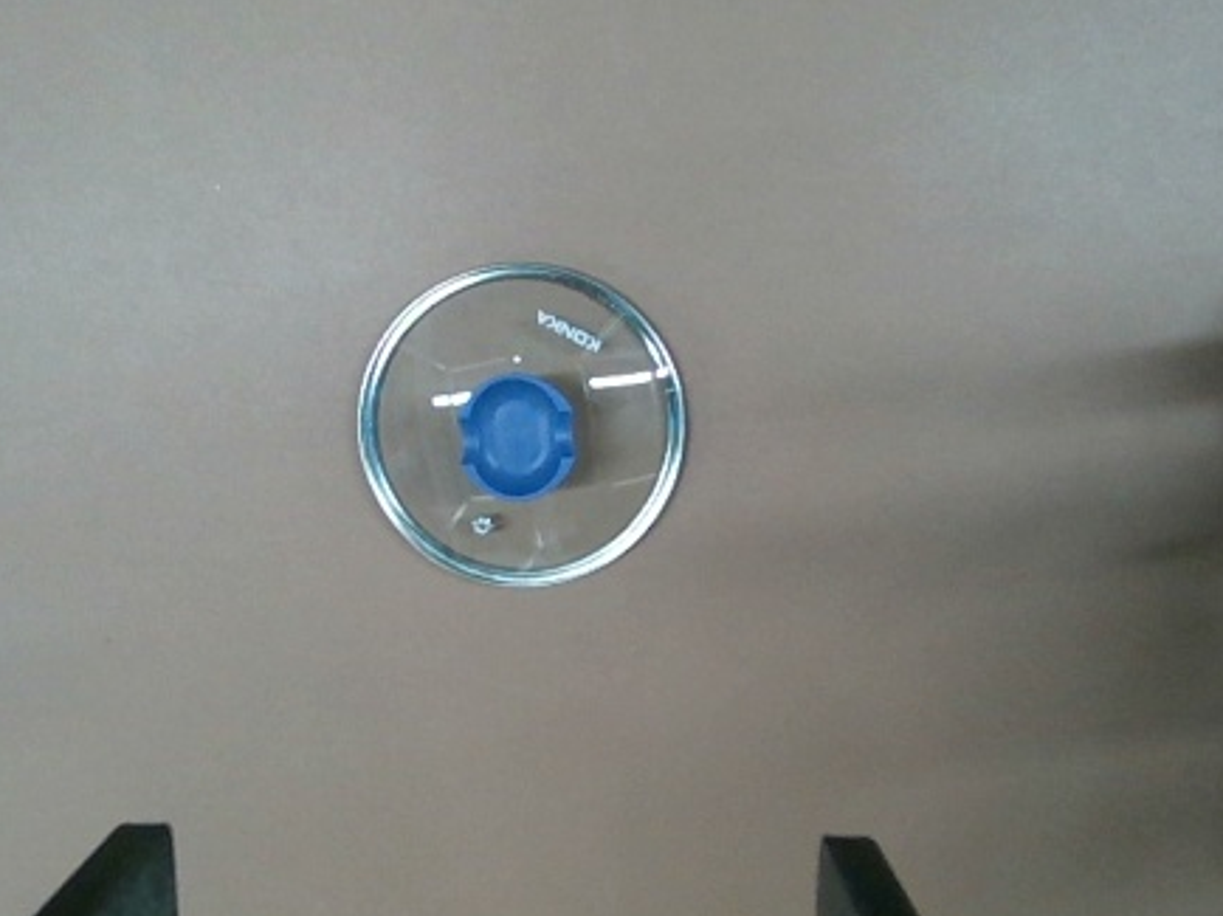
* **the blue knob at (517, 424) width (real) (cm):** 5.3
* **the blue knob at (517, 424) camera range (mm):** 529
